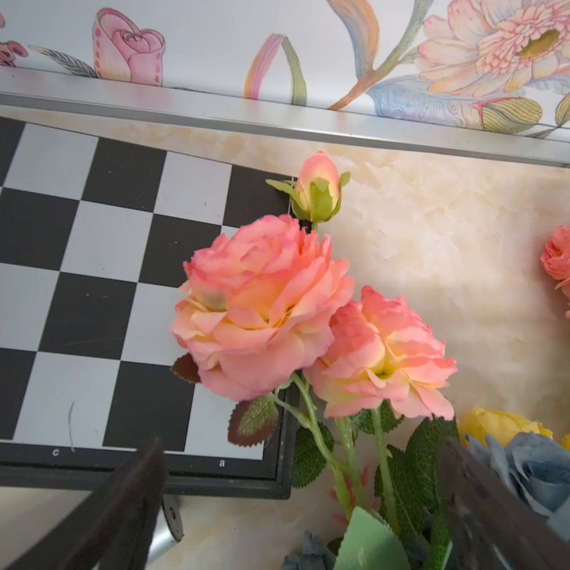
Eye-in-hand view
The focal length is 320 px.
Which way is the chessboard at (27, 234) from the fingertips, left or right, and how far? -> Left 134 millimeters.
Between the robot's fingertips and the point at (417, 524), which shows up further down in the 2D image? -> The point at (417, 524).
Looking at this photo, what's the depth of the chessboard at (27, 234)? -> Roughly 155 millimeters.
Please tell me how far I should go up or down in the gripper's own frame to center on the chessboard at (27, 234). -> Up 36 millimeters.
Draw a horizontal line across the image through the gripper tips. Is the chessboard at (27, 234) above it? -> Yes.
